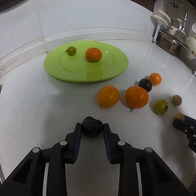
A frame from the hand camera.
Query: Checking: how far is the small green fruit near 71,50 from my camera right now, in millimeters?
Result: 223 millimeters
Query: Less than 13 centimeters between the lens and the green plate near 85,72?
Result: no
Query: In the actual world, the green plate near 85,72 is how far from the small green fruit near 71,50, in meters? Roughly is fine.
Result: 0.09 meters
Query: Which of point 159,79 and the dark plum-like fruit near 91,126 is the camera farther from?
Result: point 159,79
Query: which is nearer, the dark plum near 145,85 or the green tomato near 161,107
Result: the green tomato
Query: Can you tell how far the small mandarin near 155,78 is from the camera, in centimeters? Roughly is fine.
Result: 18 centimeters
